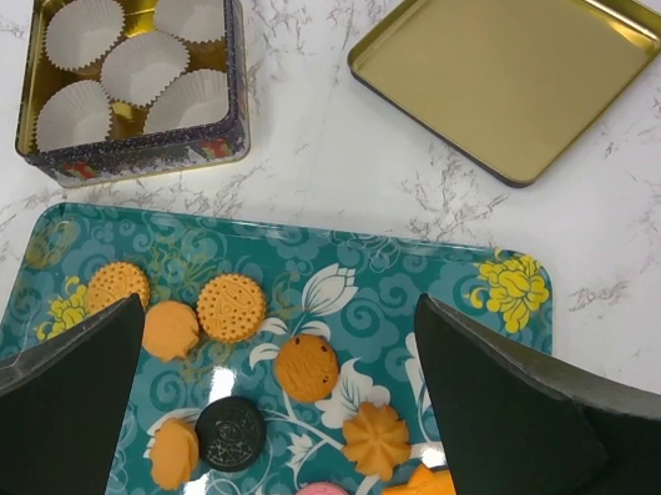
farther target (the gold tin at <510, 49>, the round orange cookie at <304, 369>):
the gold tin
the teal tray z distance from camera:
338 mm
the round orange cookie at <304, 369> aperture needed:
41 mm
